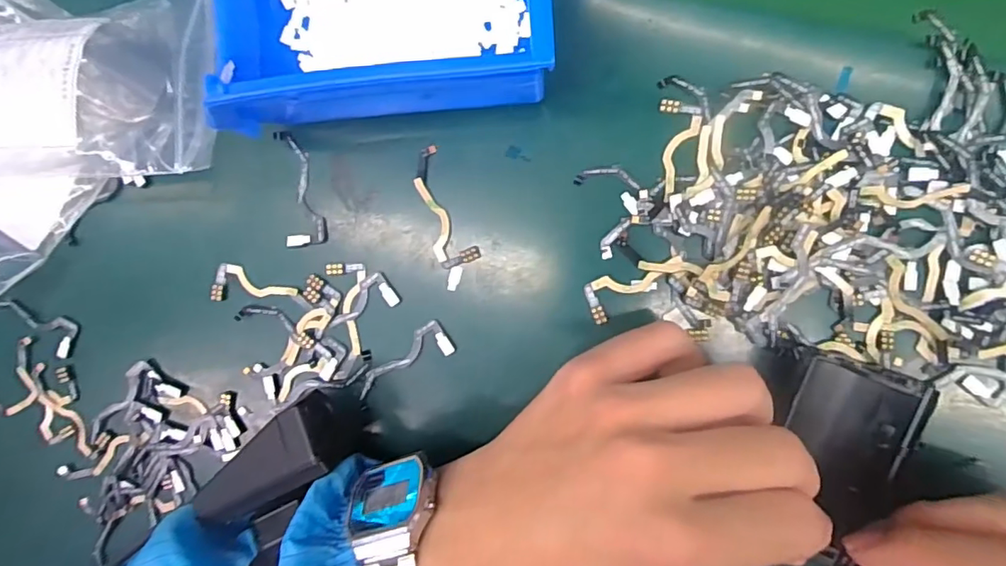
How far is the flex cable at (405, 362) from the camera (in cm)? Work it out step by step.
Edges: (359, 395), (455, 346)
Actual span ≈ 4.9 cm
Span in pixels = √((455 − 359)² + (395 − 346)²) = 108 px
Focal length ≈ 560 px
Depth = focal length × actual span / span in pixels = 560 × 4.9 / 108 = 25.4 cm
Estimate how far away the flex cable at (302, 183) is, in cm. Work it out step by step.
Edges: (289, 131), (303, 247)
Actual span ≈ 5.4 cm
Span in pixels = √((303 − 289)² + (247 − 131)²) = 117 px
Depth = focal length × actual span / span in pixels = 560 × 5.4 / 117 = 25.8 cm
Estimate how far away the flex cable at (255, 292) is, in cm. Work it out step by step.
Edges: (213, 280), (324, 285)
Actual span ≈ 5.2 cm
Span in pixels = √((324 − 213)² + (285 − 280)²) = 111 px
Depth = focal length × actual span / span in pixels = 560 × 5.2 / 111 = 26.2 cm
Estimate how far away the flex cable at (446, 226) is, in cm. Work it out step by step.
Edges: (429, 145), (454, 290)
Actual span ≈ 6.5 cm
Span in pixels = √((454 − 429)² + (290 − 145)²) = 147 px
Depth = focal length × actual span / span in pixels = 560 × 6.5 / 147 = 24.8 cm
